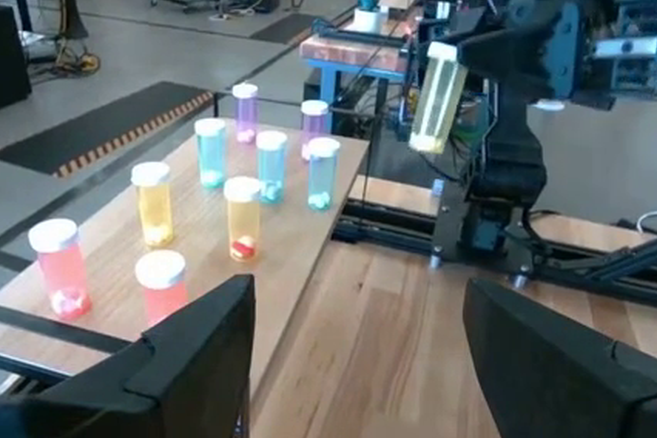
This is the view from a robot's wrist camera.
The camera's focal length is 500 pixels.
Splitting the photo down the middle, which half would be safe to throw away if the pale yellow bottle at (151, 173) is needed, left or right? right
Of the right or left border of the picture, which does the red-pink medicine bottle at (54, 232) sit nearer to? left
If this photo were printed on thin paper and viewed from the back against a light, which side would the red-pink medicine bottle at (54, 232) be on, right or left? right
